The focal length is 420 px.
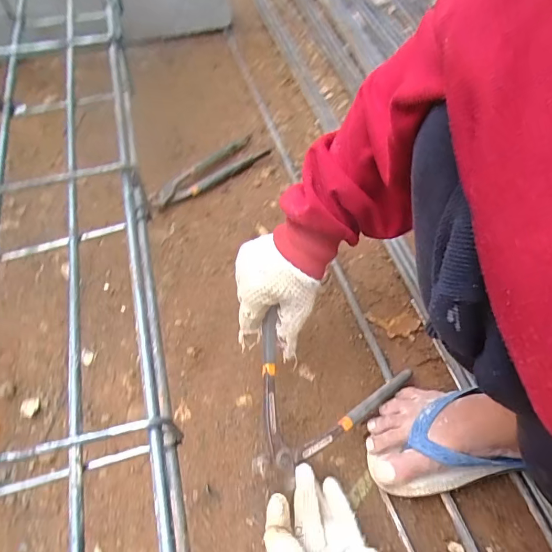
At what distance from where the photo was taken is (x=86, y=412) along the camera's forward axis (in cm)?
48.7

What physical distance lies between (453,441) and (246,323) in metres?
0.236

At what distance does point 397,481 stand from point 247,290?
0.804ft

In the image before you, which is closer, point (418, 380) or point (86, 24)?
point (418, 380)

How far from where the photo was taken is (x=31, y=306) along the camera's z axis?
55.9 centimetres

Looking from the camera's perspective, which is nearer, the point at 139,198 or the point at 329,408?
the point at 139,198

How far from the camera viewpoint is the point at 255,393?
0.501 m

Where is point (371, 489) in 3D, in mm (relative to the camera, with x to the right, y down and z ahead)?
(101, 225, 441)

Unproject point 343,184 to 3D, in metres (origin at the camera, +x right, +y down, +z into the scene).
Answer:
(0.059, -0.079, 0.363)

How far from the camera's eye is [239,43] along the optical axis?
0.878 m

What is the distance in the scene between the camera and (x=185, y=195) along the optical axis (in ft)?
2.168

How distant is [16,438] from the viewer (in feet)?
1.535

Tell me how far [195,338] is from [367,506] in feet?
0.892

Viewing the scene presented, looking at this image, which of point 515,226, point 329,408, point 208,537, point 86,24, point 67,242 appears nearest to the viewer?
point 515,226

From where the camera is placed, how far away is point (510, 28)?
15.5 cm

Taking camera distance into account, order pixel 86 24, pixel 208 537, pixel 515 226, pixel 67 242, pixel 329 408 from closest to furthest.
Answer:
pixel 515 226 → pixel 67 242 → pixel 208 537 → pixel 329 408 → pixel 86 24

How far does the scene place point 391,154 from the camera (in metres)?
0.278

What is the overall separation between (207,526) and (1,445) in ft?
0.812

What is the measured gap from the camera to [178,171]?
754mm

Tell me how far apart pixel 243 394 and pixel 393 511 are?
0.656 ft

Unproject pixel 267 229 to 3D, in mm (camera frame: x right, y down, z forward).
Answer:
(-13, -71, 634)

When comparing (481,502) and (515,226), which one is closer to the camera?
(515,226)

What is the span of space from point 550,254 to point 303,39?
0.900m
